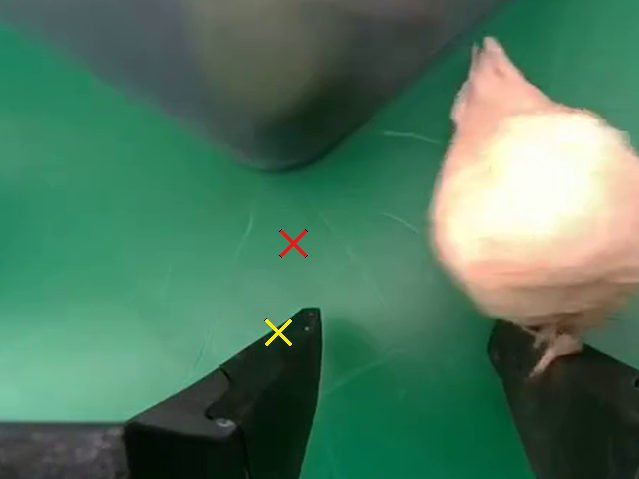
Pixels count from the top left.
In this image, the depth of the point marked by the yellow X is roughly 8.9 centimeters.
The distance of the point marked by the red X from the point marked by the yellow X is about 4.0 centimeters.
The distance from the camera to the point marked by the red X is 12.6 centimeters.
